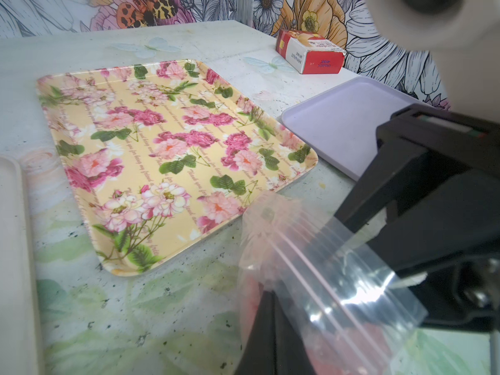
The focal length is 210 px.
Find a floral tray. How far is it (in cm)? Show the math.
Pixel: (171, 151)
Endpoints: (70, 183), (261, 110)
Apparent size = sqrt((261 - 70)**2 + (183 - 110)**2) = 204 px
Actual size ~ 21.4 cm
Depth = focal length * actual size / apparent size = 210 * 21.4 / 204 = 22.0 cm
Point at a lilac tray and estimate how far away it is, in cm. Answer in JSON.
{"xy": [336, 121], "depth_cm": 33.2}
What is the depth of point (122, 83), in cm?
30.2
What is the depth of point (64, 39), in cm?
37.1
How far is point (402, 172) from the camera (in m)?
0.089
